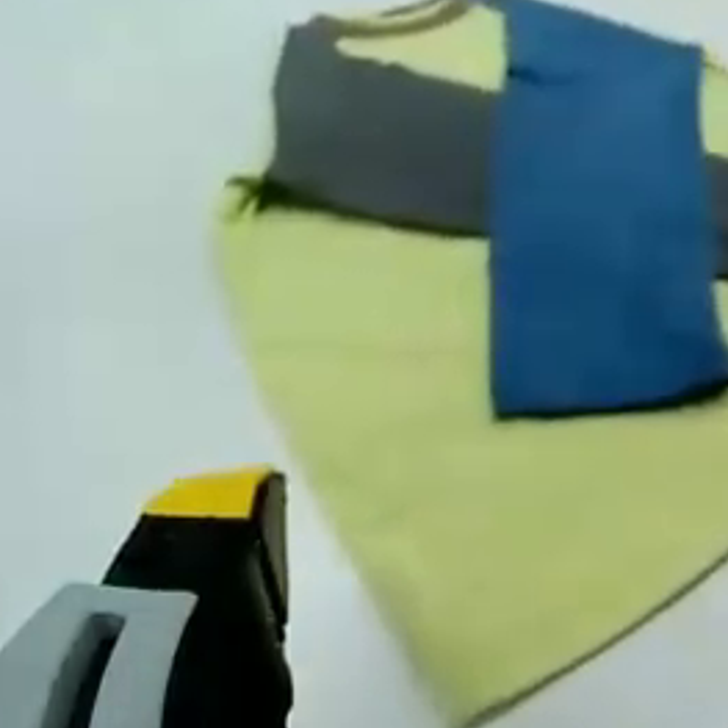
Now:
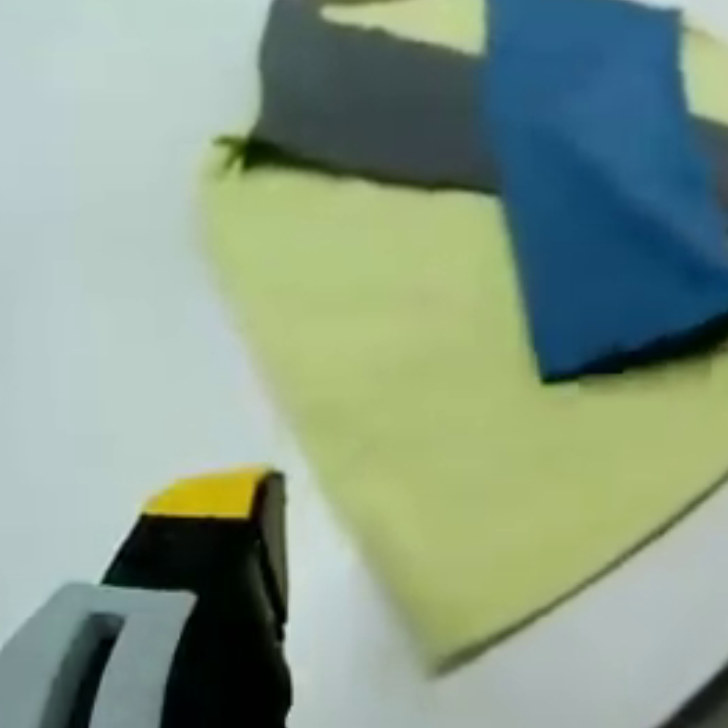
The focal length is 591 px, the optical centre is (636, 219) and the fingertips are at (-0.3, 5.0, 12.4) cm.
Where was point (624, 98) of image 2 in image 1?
[639, 136]
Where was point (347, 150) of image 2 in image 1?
[360, 192]
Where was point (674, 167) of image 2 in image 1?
[688, 208]
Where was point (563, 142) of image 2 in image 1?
[576, 181]
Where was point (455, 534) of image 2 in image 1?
[475, 589]
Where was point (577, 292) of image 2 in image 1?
[594, 338]
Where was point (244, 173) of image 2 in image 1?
[258, 215]
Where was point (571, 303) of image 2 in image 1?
[589, 349]
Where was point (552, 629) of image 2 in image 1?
[576, 686]
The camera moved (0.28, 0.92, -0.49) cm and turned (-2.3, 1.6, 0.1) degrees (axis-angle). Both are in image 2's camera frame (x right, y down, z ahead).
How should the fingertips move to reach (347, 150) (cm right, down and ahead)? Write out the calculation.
Match in image 1: (360, 192)
Lens distortion: too large to triangulate
Estimated depth ~ 25.4 cm
Right of the camera ~ -13.6 cm
Down from the camera ~ -3.2 cm
From the fingertips = (right, down, depth) - fingertips = (-13.6, -3.2, 25.4) - (-0.3, 5.0, 12.4) = (-13.3, -8.2, 13.0) cm
Would the fingertips close on that exact spot? no
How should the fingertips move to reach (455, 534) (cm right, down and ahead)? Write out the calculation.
Match in image 1: (475, 589)
Lens distortion: too large to triangulate
Estimated depth ~ 14.8 cm
Right of the camera ~ -5.2 cm
Down from the camera ~ 9.1 cm
From the fingertips = (right, down, depth) - fingertips = (-5.2, 9.1, 14.8) - (-0.3, 5.0, 12.4) = (-4.9, 4.1, 2.4) cm
Would the fingertips close on that exact spot? no
